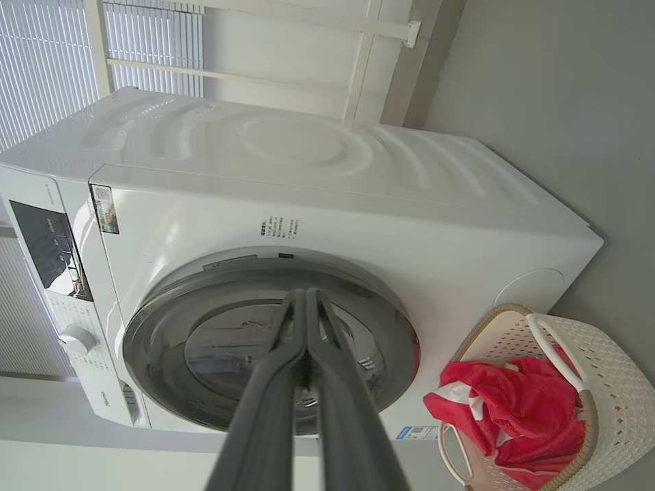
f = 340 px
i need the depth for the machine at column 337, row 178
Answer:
52.7 centimetres from the camera.
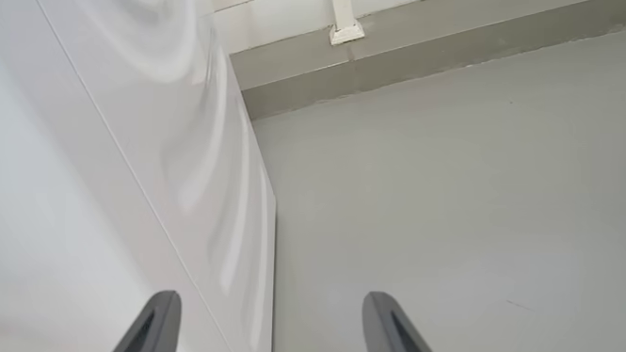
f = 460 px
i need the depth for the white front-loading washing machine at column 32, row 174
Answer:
22.4 centimetres from the camera.
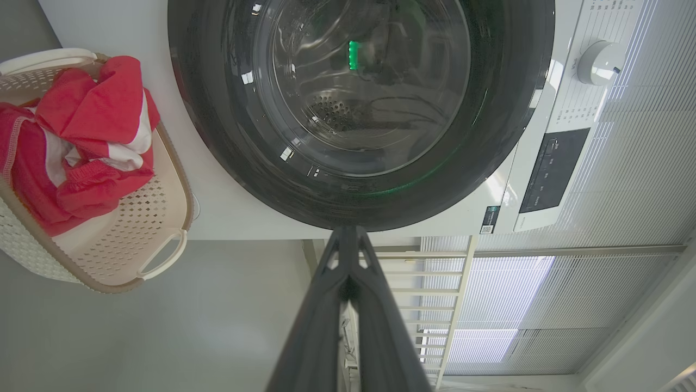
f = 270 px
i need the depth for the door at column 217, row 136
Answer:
40.1 centimetres from the camera.
